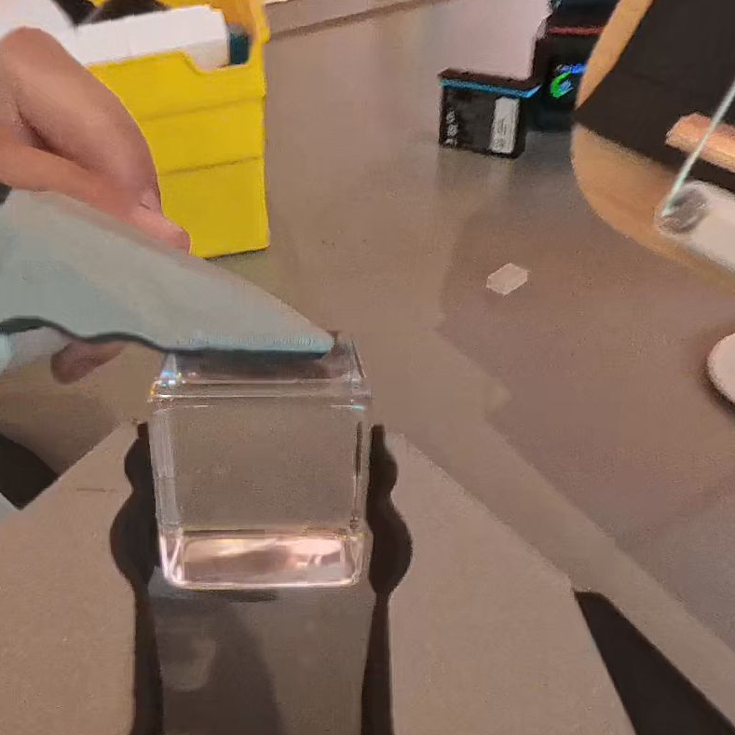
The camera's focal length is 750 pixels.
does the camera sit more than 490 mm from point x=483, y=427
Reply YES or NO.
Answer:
NO
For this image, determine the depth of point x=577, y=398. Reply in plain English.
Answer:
Its depth is about 312 mm.
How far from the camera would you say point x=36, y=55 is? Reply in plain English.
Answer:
181 mm.
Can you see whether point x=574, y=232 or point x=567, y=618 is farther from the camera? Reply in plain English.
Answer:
Point x=574, y=232, it's more distant.
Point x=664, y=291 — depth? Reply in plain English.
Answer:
Somewhere near 369 mm.
